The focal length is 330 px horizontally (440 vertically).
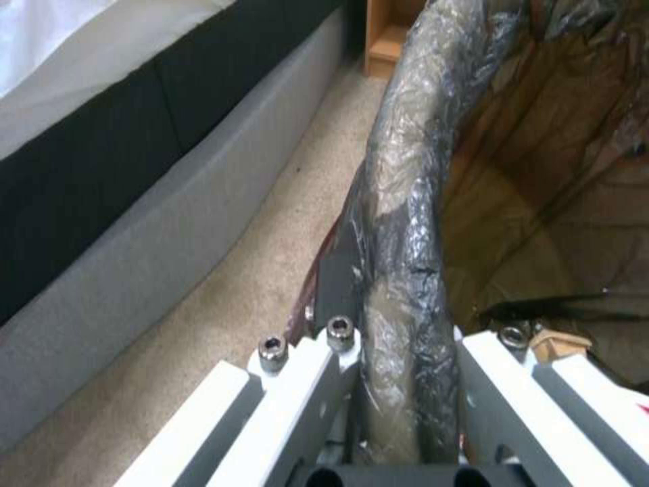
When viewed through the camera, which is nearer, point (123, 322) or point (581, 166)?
point (581, 166)

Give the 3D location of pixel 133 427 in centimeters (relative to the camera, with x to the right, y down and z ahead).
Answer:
(-29.2, 20.5, 50.2)

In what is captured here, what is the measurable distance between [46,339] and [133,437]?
16.0cm

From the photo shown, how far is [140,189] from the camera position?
480 millimetres

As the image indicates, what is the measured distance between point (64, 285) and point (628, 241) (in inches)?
22.85

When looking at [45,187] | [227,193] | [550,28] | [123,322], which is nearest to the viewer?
[550,28]

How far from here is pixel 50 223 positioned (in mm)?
383

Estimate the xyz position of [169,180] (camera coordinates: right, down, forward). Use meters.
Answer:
(-0.242, -0.079, 0.514)

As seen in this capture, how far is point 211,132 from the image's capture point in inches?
22.72

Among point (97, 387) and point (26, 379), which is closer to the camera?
point (26, 379)

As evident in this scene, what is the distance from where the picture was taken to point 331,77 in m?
1.01

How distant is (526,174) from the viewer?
0.25m

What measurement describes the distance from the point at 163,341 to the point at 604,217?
0.61 m

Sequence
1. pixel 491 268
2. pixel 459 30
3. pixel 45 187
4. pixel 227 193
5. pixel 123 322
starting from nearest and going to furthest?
pixel 459 30
pixel 491 268
pixel 45 187
pixel 123 322
pixel 227 193

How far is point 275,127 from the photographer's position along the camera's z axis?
0.72 m

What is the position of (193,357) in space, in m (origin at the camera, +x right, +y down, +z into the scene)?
(-0.223, 0.140, 0.561)

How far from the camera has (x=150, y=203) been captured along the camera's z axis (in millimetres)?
489

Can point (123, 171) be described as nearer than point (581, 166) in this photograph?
No

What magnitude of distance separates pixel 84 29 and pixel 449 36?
1.098 feet

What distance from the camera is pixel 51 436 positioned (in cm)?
49.7

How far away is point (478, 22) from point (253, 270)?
22.56 inches

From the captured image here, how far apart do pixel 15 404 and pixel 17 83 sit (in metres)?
0.35

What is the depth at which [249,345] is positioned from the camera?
22.41 inches
